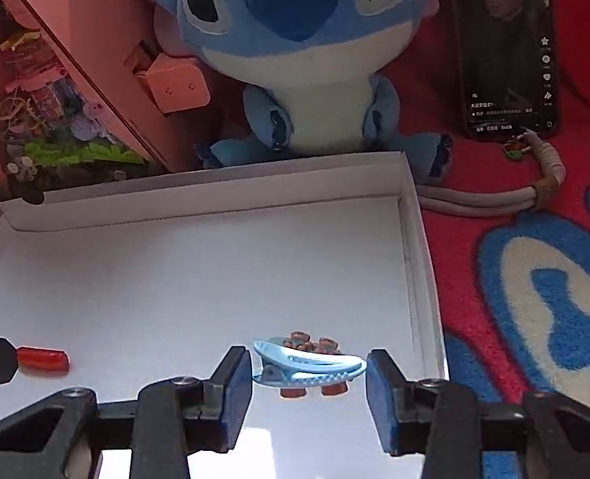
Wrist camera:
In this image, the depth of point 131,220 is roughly 0.33m.
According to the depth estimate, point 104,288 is 0.29m from the camera.
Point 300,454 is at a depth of 0.21m.
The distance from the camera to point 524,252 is 0.26m.
